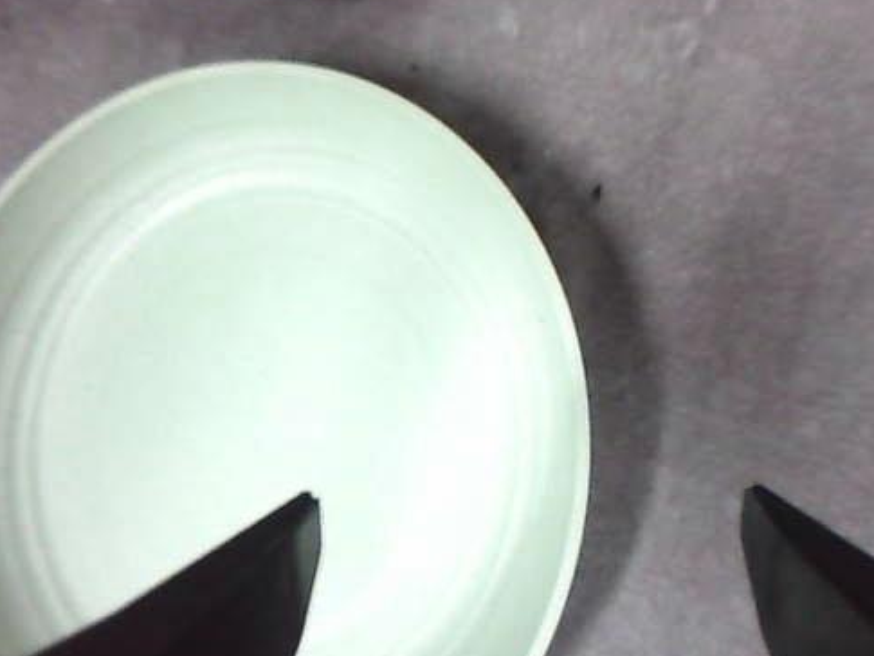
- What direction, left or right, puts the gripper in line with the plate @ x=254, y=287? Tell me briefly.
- It's left for the plate.
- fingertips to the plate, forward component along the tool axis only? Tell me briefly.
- Approximately 4.6 in.
